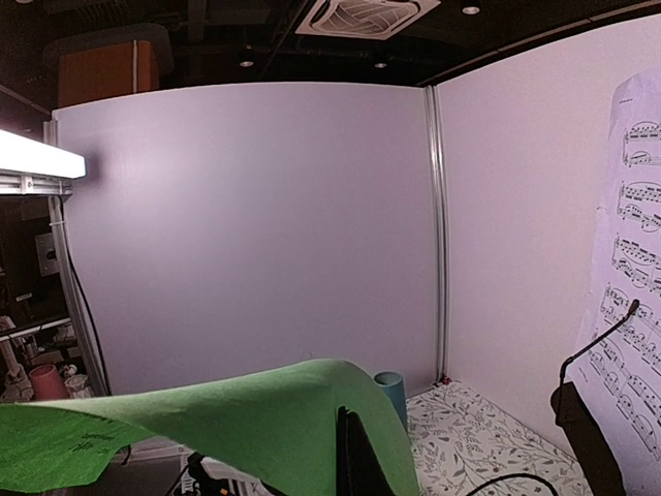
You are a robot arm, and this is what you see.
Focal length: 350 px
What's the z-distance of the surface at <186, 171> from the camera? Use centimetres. 76.5
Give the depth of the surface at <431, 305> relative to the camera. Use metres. 1.080
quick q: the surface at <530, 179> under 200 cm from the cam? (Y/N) Y
